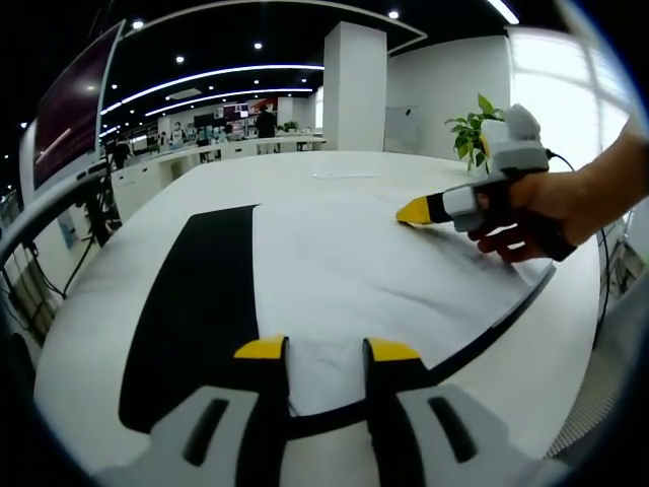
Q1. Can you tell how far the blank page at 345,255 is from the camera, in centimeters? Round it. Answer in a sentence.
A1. The blank page at 345,255 has a depth from the camera of 20 cm.

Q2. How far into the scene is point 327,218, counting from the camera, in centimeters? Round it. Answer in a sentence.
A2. Point 327,218 lies at roughly 27 cm from the camera.

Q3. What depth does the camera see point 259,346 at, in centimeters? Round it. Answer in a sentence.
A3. From the viewpoint of this photo, point 259,346 is 9 cm away.

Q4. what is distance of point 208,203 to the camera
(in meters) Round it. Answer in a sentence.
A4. Point 208,203 is at a depth of 0.35 m.

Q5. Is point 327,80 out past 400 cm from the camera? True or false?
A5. False

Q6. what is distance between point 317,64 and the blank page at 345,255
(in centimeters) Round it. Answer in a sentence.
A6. Point 317,64 and the blank page at 345,255 sit about 560 cm from each other.

